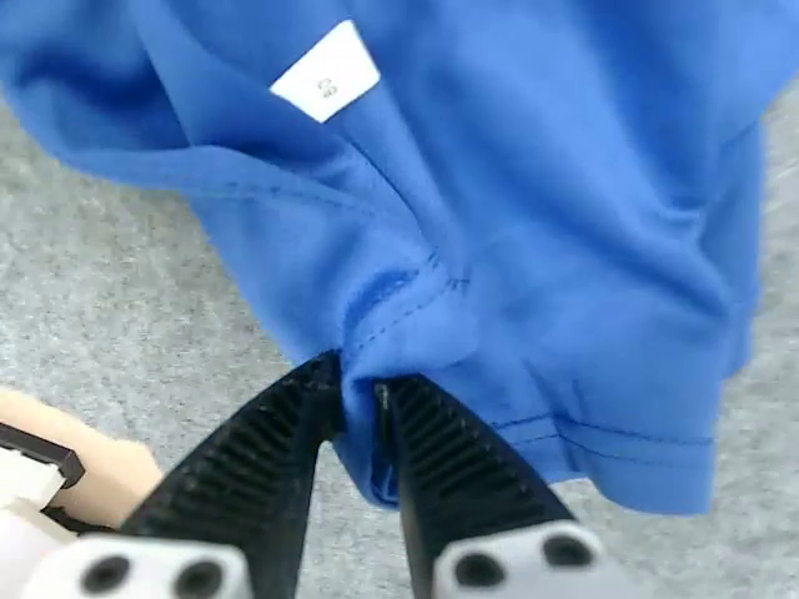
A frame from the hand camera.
Question: Does the small white sewn-in tag located at x=326, y=74 fit in 4 cm of space side to side? Reply YES or NO.
Answer: YES

Question: Need to know how long the small white sewn-in tag located at x=326, y=74 is before moving on. Roughly is fine.
Answer: about 2 cm

